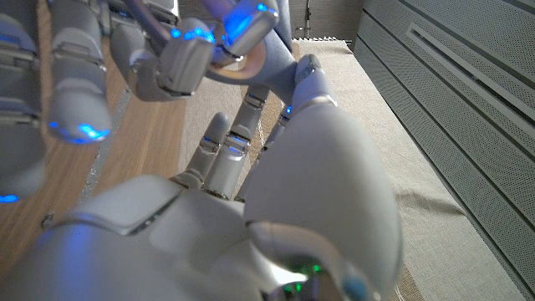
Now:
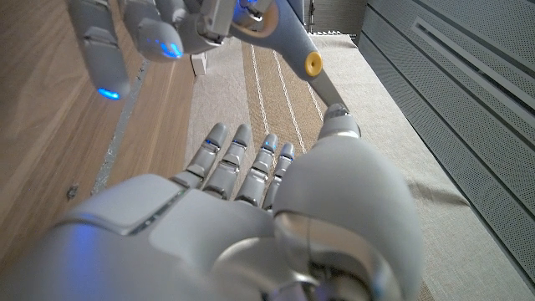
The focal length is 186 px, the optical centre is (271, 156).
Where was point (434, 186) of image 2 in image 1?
[430, 195]
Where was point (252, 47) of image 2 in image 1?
hidden
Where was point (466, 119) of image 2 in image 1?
[460, 125]
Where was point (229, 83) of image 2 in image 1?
[224, 89]
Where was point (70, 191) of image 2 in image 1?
[45, 221]
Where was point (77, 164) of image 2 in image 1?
[54, 189]
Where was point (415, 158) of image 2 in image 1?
[411, 166]
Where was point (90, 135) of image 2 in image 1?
[70, 156]
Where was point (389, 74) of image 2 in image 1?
[385, 79]
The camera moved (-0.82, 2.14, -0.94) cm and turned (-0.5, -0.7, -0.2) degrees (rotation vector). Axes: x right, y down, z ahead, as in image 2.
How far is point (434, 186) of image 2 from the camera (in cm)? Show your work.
Same point in image 1: (430, 195)
Lens distortion: small
With the camera's turn undone = (430, 195) rotated by (0.5, 0.7, 0.2) degrees = (434, 194)
Shift in y = 194 − 186 = 8 px, too small to triangulate
Estimated depth ≈ 55.2 cm
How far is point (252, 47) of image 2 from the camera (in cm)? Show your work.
Same point in image 1: hidden, so can't triangulate
Estimated depth ≈ 91.6 cm
